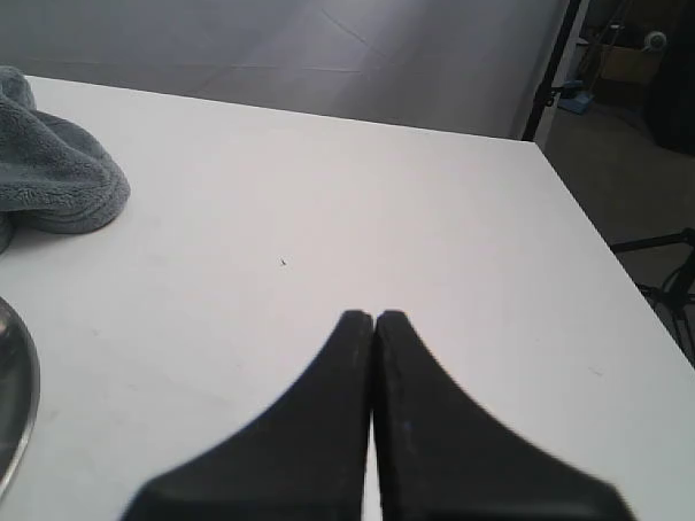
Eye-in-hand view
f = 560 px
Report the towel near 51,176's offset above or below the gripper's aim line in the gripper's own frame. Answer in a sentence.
For the arm to point straight at the towel near 51,176, its up/down shift in the gripper's frame is 4 cm down.
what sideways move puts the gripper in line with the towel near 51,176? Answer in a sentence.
Centering the tool tip on the towel near 51,176 calls for a sideways translation of 22 cm left.
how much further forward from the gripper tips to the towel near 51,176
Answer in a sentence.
The remaining forward travel before the fingers are even with the towel near 51,176 is 29 cm.
